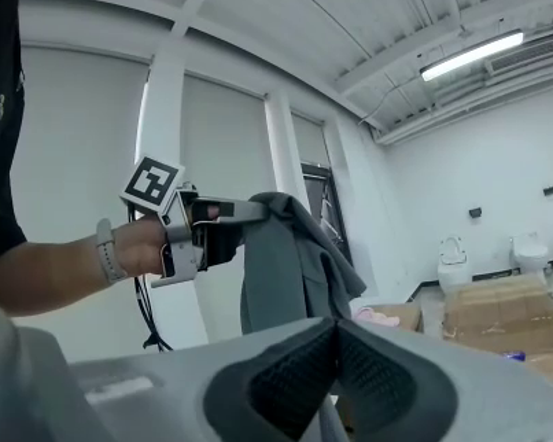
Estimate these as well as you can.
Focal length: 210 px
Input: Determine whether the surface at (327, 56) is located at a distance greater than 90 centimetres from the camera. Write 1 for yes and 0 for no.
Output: 1
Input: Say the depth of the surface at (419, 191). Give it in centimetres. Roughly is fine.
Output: approx. 281 centimetres
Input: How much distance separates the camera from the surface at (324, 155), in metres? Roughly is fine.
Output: approx. 2.39 metres
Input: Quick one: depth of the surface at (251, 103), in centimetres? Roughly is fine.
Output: approx. 183 centimetres
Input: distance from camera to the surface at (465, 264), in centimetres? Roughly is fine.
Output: approx. 199 centimetres
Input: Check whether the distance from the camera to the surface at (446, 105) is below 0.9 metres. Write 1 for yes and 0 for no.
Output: 0
